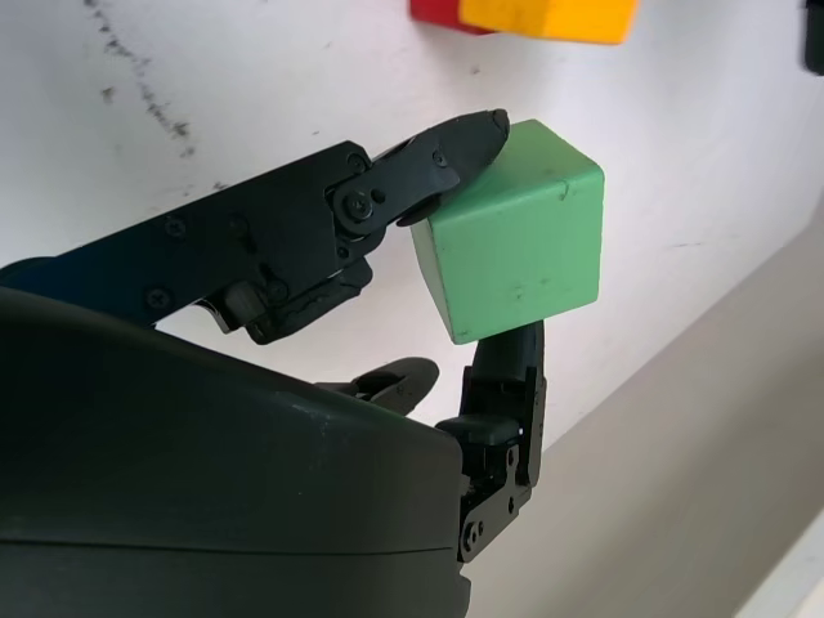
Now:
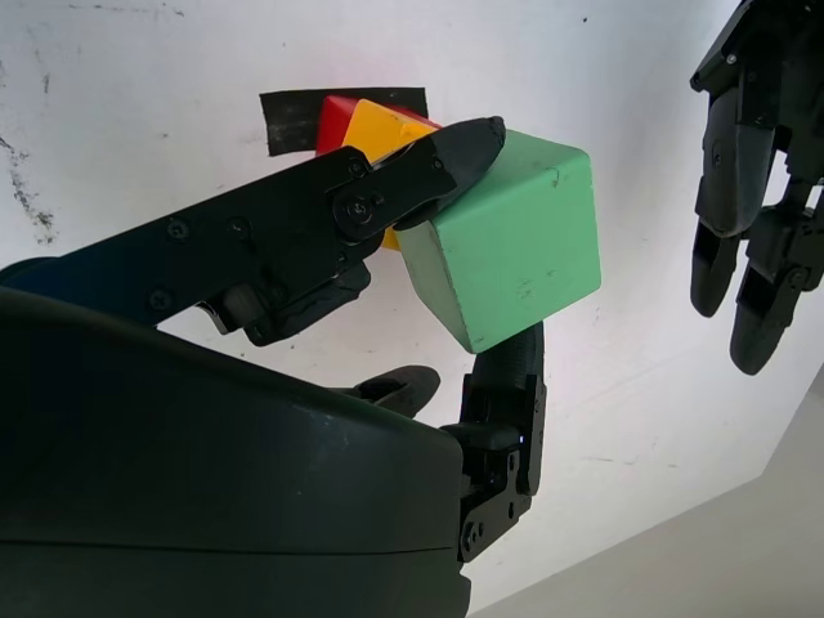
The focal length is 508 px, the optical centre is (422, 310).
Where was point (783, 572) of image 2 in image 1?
out of view
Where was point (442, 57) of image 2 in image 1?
out of view
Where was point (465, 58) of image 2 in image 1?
out of view
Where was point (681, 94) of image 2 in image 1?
out of view
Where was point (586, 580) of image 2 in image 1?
[668, 361]
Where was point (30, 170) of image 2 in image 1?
[155, 77]
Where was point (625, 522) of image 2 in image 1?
[697, 300]
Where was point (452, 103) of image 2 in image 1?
out of view
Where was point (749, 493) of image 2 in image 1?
[794, 247]
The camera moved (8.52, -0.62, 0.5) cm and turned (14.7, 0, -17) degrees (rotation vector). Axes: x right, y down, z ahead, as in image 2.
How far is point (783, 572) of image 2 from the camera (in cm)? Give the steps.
Same point in image 1: out of view, so can't triangulate
Estimated depth: about 103.5 cm
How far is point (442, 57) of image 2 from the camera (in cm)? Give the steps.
Same point in image 1: out of view, so can't triangulate
Estimated depth: about 26.5 cm
